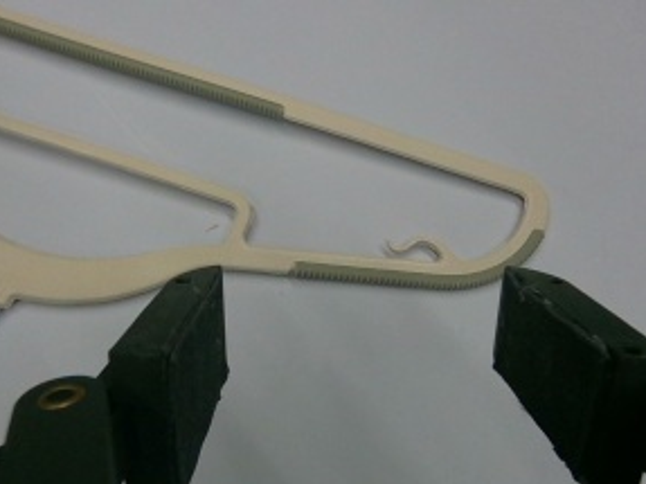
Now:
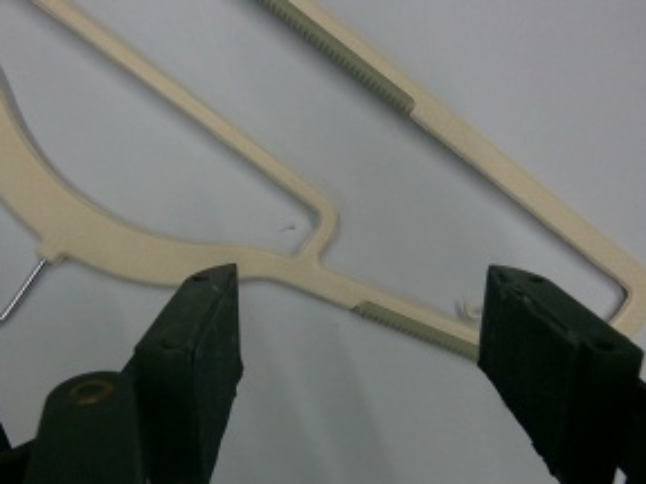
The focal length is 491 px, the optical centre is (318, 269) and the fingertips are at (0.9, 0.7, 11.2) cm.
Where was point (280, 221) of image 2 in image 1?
[204, 224]
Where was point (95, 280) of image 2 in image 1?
[47, 314]
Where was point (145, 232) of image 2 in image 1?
[86, 260]
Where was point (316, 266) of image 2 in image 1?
[243, 247]
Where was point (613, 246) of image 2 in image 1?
[494, 167]
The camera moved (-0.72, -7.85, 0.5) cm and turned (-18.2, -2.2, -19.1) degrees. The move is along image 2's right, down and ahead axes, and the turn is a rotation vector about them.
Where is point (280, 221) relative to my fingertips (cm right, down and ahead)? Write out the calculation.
In image 1: (204, 224)
Lens distortion: small
Corrected for the turn = (204, 224) rotated by (18.2, 2.2, 19.1) degrees = (264, 24)
Parallax in y = 24 - 221 = -197 px
Pixels from centre = 24 - 269 = -245 px
Depth = (focal length * move down - pixels from centre * move ahead) / parallax = (491 * (-7.85) - (-245) * 0.5) / (-197) = (-3854.35 - (-122.5)) / (-197) = -3731.85 / (-197) = 18.9 cm
Right of the camera = (x - centre x) * depth / focal length = (280 - 318) * 18.9 / 491 = -1.5 cm
Down from the camera = (y - centre y) * depth / focal length = (221 - 269) * 18.9 / 491 = -1.8 cm
Offset = (right, down, depth) - fingertips = (-1.5, -1.8, 18.9) - (0.9, 0.7, 11.2) = (-2.4, -2.5, 7.7) cm
Between the fingers? no
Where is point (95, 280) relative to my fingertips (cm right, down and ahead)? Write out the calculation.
In image 1: (47, 314)
Lens distortion: small
Corrected for the turn = (47, 314) rotated by (18.2, 2.2, 19.1) degrees = (85, 67)
Parallax in y = 67 - 280 = -213 px
Pixels from centre = 67 - 269 = -202 px
Depth = (focal length * move down - pixels from centre * move ahead) / parallax = (491 * (-7.85) - (-202) * 0.5) / (-213) = (-3854.35 - (-101)) / (-213) = -3753.35 / (-213) = 17.6 cm
Right of the camera = (x - centre x) * depth / focal length = (95 - 318) * 17.6 / 491 = -8.0 cm
Down from the camera = (y - centre y) * depth / focal length = (280 - 269) * 17.6 / 491 = 0.4 cm
Offset = (right, down, depth) - fingertips = (-8.0, 0.4, 17.6) - (0.9, 0.7, 11.2) = (-8.9, -0.3, 6.4) cm
Between the fingers? no
